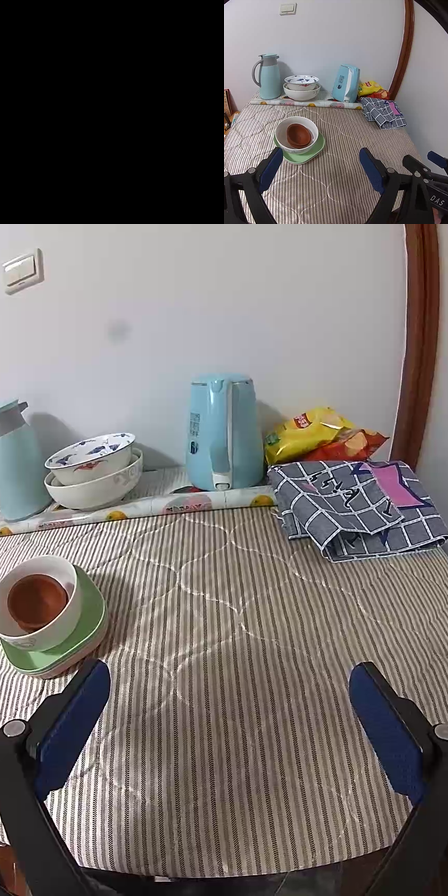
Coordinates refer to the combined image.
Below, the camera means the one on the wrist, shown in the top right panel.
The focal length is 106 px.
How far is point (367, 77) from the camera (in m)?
0.639
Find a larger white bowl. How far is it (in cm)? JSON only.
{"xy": [301, 94], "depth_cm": 46.5}
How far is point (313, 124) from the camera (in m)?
0.318
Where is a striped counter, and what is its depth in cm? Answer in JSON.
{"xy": [340, 189], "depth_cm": 24.2}
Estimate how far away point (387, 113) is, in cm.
50.0
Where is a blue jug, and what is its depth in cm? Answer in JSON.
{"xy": [269, 76], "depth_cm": 44.9}
